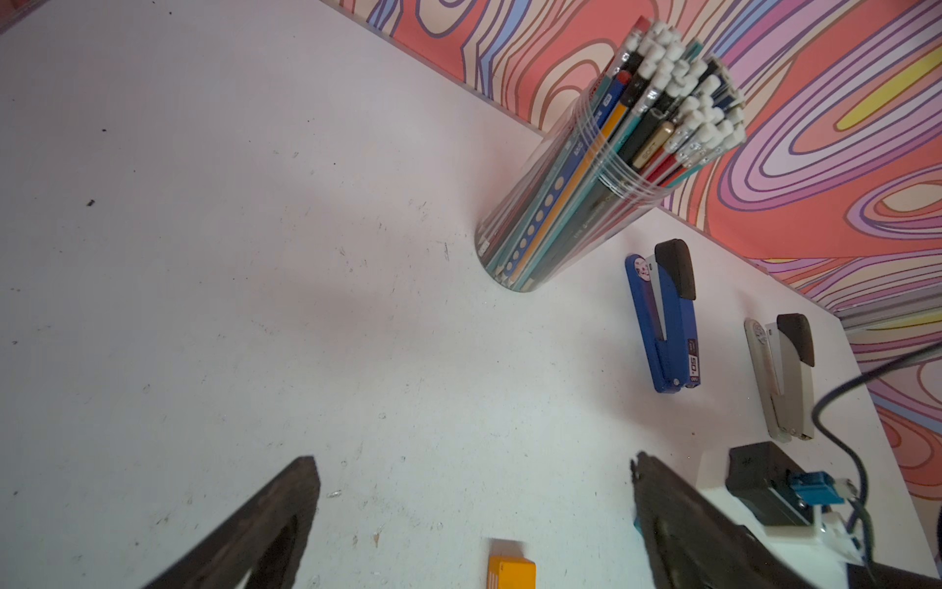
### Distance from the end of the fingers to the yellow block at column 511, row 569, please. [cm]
16.1

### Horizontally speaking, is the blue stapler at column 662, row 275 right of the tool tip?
Yes

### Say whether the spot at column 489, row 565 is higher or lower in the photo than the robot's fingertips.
Lower

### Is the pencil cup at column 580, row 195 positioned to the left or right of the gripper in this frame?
right

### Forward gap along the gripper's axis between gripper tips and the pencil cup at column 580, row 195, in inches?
5.9

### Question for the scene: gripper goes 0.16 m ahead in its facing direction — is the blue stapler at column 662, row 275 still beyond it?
Yes

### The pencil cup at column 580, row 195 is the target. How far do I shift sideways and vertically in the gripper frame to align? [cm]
6.8 right / 4.4 up

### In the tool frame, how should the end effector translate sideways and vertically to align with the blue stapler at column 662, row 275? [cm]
20.4 right / 5.8 down

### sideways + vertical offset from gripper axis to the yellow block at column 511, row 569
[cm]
2.4 right / 15.1 down

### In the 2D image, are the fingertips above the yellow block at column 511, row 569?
Yes

